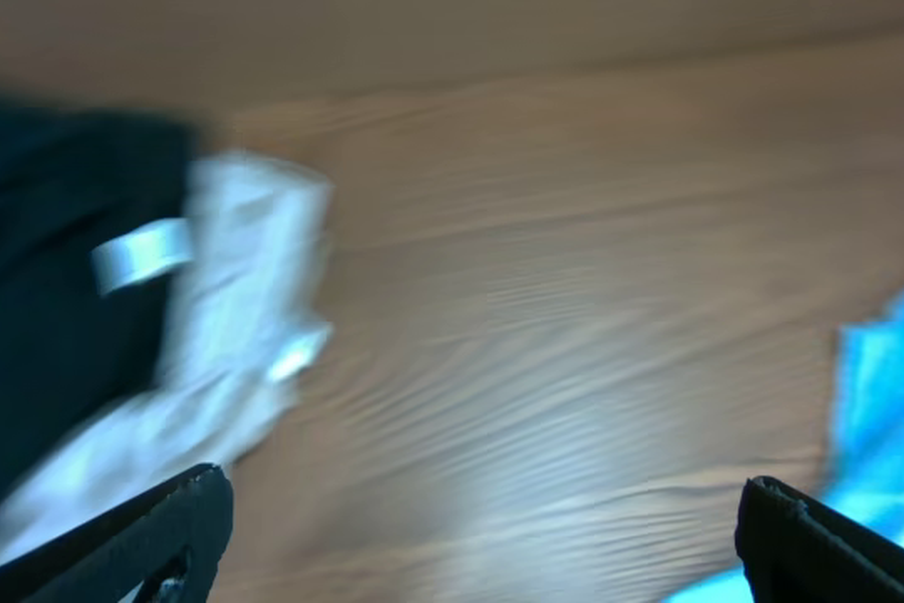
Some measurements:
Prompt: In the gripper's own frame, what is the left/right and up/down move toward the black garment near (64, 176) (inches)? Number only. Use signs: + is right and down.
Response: (-9.7, 0.0)

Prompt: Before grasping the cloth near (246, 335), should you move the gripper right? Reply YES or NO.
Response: NO

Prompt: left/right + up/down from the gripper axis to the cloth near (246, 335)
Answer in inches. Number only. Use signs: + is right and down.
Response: (-5.7, 3.5)

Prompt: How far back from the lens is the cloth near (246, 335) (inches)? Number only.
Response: 12.9

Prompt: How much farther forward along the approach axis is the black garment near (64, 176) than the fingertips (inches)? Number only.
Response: 9.5

